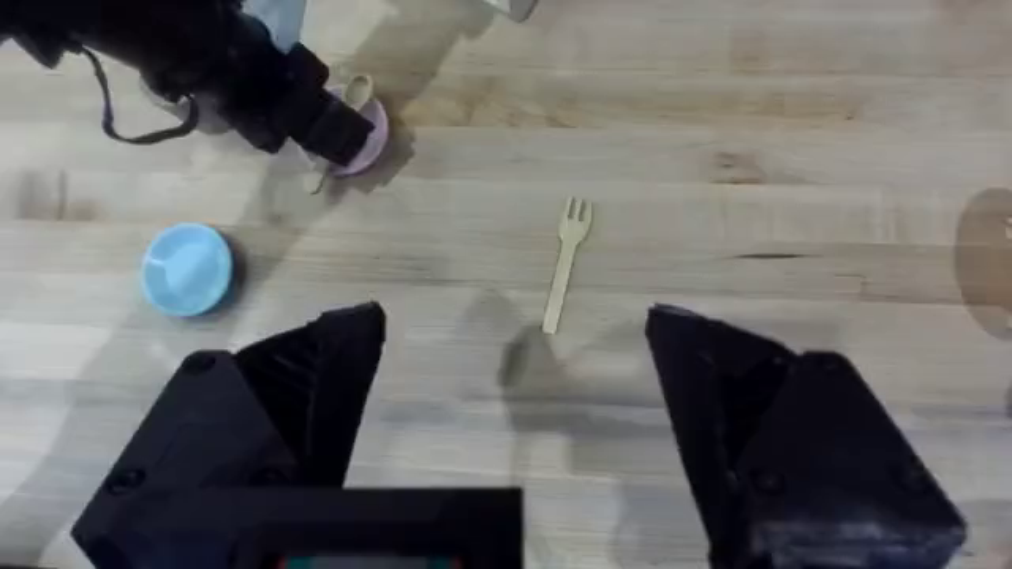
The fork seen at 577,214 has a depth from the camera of 18.4 inches.
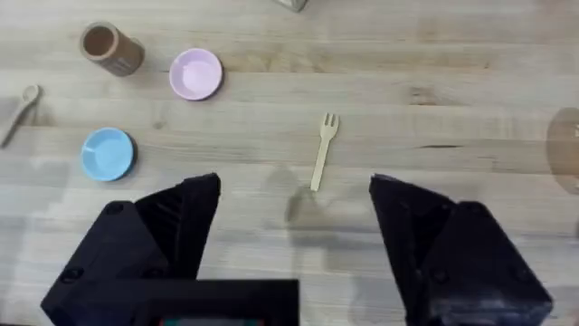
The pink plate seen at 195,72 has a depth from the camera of 19.4 inches.
